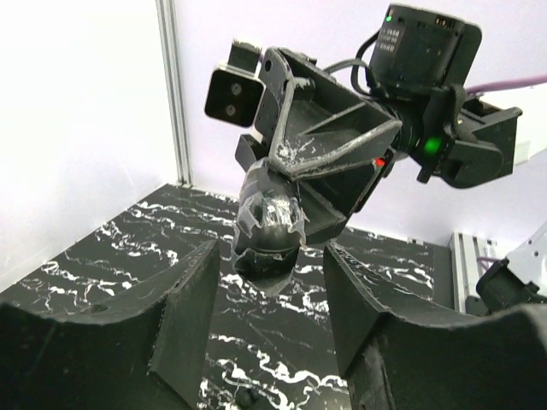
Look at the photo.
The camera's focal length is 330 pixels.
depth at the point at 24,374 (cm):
3.8
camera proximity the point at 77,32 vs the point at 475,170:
point at 475,170
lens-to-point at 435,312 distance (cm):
7.6
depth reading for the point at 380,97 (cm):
25.2
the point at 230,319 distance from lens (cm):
54.1
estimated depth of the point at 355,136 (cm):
18.0
